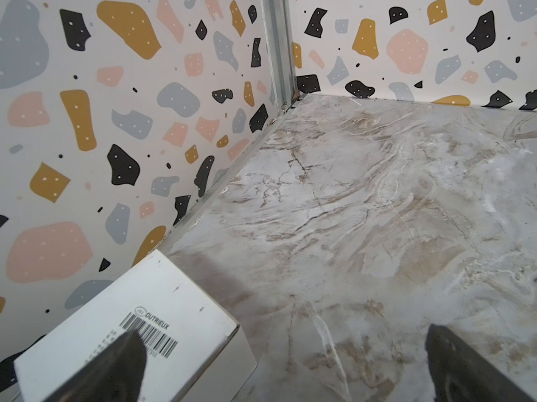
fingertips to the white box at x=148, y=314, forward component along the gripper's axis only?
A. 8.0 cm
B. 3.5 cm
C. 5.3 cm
C. 5.3 cm
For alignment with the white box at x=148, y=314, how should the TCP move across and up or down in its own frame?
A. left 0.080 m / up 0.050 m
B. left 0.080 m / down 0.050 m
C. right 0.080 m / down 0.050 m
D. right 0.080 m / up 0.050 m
B. left 0.080 m / down 0.050 m
